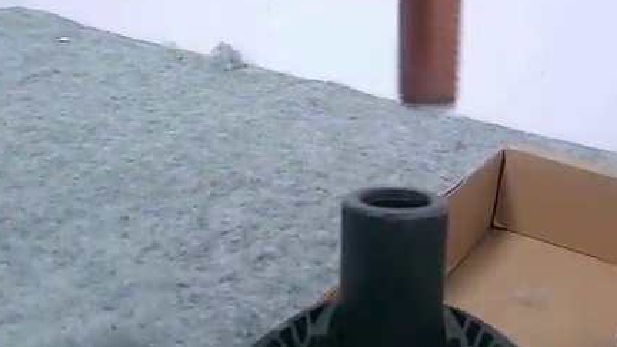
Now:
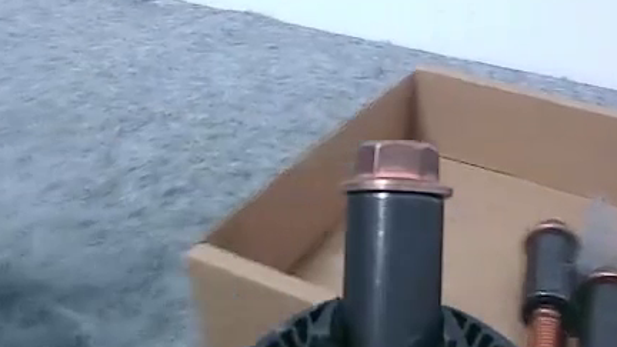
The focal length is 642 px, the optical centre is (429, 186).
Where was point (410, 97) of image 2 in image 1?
[499, 176]
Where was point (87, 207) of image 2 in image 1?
[182, 270]
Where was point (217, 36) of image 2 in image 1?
[302, 105]
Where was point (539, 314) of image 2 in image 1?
out of view
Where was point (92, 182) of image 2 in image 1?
[187, 244]
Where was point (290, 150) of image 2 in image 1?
hidden
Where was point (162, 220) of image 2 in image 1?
[253, 287]
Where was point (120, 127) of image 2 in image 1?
[213, 191]
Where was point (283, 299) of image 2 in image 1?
out of view
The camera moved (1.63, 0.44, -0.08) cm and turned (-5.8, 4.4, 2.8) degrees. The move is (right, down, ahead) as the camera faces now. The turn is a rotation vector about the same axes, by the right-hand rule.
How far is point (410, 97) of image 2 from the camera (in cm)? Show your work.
Same point in image 1: (499, 176)
Lens distortion: small
With the camera's turn undone = (499, 176) rotated by (5.8, -4.4, -2.8) degrees = (448, 109)
Disparity in x = 448 - 410 = 38 px
Pixels from centre = 448 - 429 = 19 px
Depth = (focal length × move right - pixels from centre × move ahead) / disparity = (642 × 1.63 - 19 × (-0.08)) / 38 = (1046.46 - (-1.52)) / 38 = 1047.98 / 38 = 27.6 cm
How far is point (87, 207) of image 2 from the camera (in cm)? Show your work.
Same point in image 1: (182, 270)
Lens distortion: small
With the camera's turn undone = (182, 270) rotated by (5.8, -4.4, -2.8) degrees = (129, 220)
Disparity in x = 129 - 87 = 42 px
Pixels from centre = 129 - 429 = -300 px
Depth = (focal length × move right - pixels from centre × move ahead) / disparity = (642 × 1.63 - (-300) × (-0.08)) / 42 = (1046.46 - 24) / 42 = 1022.46 / 42 = 24.3 cm
